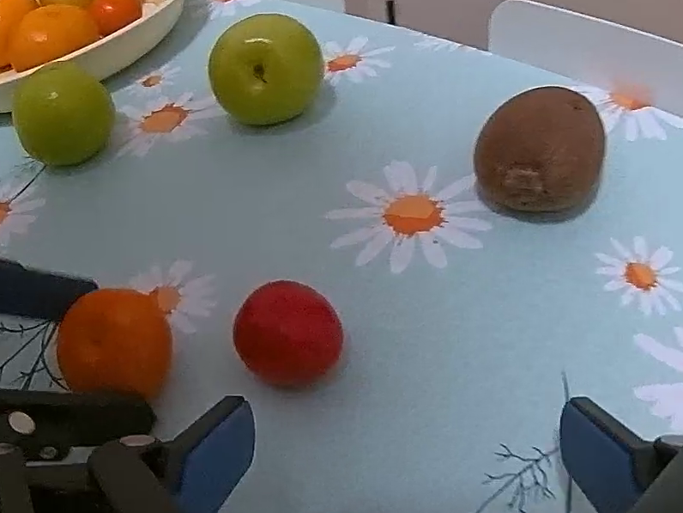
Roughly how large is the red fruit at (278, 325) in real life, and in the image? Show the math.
Actual span: about 3.2 cm
Edge pixels: (249, 296), (325, 372)
Span in pixels = sqrt((325 - 249)^2 + (372 - 296)^2) = 107 px
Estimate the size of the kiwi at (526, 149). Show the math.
Actual span: about 4.9 cm
Edge pixels: (474, 149), (604, 149)
Span in pixels = 604 - 474 = 130 px
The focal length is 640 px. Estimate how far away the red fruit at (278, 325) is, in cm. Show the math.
Distance = focal length * actual span / span in pixels = 640 * 3.2 / 107 = 19.1 cm
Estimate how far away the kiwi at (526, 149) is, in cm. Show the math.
Distance = focal length * actual span / span in pixels = 640 * 4.9 / 130 = 24.1 cm
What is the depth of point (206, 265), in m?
0.234
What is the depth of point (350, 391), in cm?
19.3
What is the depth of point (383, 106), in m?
0.303
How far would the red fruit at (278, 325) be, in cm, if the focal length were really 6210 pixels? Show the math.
Distance = focal length * actual span / span in pixels = 6210 * 3.2 / 107 = 185.7 cm
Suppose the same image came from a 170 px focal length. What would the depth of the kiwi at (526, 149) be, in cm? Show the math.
Distance = focal length * actual span / span in pixels = 170 * 4.9 / 130 = 6.4 cm
